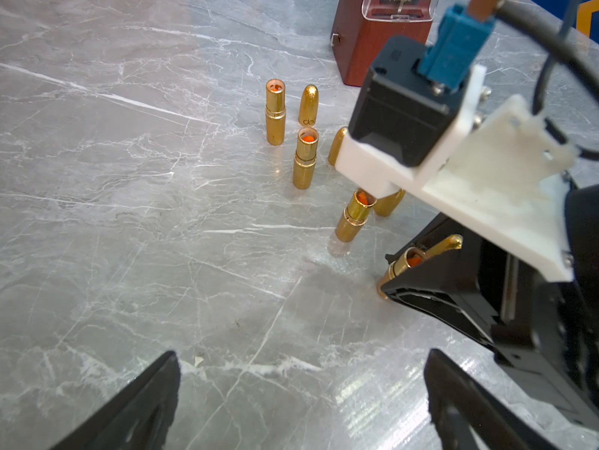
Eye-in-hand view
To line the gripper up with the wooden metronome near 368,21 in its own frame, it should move 66 millimeters to the right and 142 millimeters up.
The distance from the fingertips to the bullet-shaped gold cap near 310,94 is 225 millimeters.
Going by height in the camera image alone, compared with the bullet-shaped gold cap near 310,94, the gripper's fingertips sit lower.
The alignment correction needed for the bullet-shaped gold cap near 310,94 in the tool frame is 6 millimeters to the right and 79 millimeters up.
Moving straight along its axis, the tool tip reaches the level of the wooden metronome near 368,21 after 254 millimeters.
